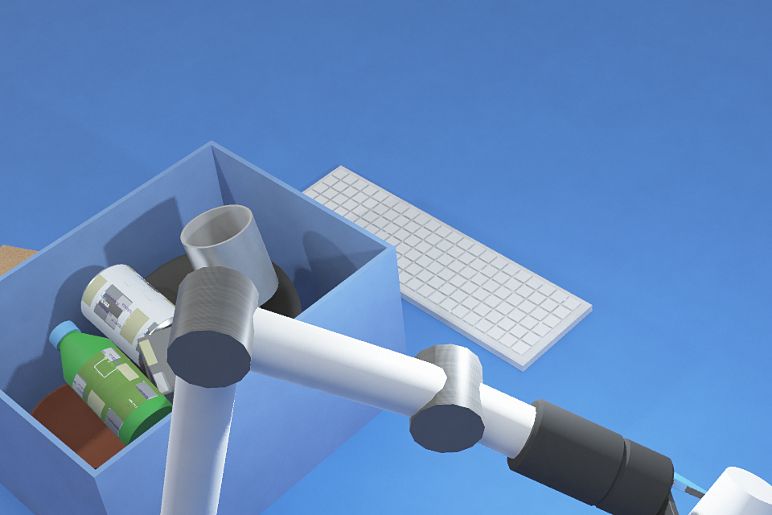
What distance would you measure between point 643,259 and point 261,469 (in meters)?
0.577

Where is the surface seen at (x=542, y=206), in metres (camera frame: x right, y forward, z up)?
(0.207, 1.806, 0.068)

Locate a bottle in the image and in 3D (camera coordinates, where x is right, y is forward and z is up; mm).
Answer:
[108,382], at (-272, 1340, -123)

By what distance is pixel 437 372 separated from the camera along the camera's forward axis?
3.585 feet

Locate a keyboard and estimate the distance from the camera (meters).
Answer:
(457, 273), 1.703 meters

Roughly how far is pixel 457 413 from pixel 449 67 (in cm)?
106.0

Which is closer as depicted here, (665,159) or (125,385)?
(125,385)

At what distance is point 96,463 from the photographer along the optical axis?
153.3cm

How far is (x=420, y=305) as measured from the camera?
1.674 m

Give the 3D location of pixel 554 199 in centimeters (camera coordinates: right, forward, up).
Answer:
(22.4, 181.4, 7.6)

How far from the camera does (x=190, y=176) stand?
159.7cm

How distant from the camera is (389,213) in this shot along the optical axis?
179.5cm

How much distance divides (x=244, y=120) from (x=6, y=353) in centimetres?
62.2

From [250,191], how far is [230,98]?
0.488m

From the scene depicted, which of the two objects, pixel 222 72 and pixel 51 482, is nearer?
pixel 51 482

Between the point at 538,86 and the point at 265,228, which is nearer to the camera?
the point at 265,228

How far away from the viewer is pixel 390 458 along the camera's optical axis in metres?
1.513

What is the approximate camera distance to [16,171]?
1.956m

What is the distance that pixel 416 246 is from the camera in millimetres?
1743
